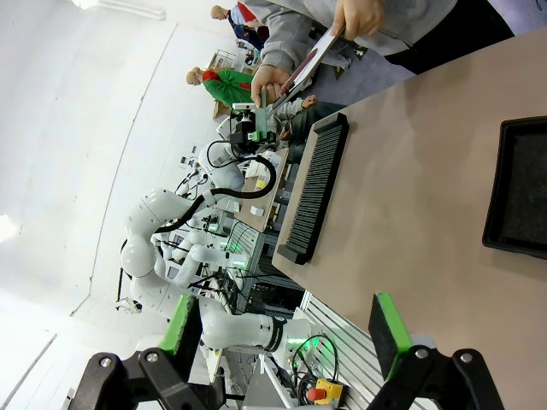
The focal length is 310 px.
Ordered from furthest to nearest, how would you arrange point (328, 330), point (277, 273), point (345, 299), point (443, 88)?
point (277, 273) → point (328, 330) → point (345, 299) → point (443, 88)

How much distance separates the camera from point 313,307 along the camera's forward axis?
109.9 centimetres

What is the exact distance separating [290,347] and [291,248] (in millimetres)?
348

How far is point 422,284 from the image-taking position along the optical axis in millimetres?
478

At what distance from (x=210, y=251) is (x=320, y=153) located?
1269 mm

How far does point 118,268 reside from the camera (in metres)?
4.932

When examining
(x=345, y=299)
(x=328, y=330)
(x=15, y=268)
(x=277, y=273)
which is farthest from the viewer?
(x=15, y=268)

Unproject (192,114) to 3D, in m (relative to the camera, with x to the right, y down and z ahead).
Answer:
(-1.434, -1.714, 5.100)

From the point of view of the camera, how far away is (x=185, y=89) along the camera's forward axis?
5.015 meters

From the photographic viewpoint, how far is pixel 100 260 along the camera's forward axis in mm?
4782

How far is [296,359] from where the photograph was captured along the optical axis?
1005 millimetres

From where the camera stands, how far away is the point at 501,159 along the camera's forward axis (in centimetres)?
35.2

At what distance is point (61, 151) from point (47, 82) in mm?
1337

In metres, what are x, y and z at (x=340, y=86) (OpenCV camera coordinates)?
(0.763, -1.450, 3.296)

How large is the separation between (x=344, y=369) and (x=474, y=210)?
0.619 meters

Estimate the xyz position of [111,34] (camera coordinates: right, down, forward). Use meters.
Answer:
(-2.956, -3.230, 4.379)

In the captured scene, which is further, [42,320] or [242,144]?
[42,320]

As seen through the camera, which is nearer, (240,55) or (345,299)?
(345,299)

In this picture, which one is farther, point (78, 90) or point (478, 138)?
point (78, 90)

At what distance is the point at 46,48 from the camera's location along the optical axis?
12.807ft

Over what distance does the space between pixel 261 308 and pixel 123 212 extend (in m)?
3.611

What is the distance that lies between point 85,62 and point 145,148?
2.026 meters

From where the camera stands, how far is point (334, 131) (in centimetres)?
95.0
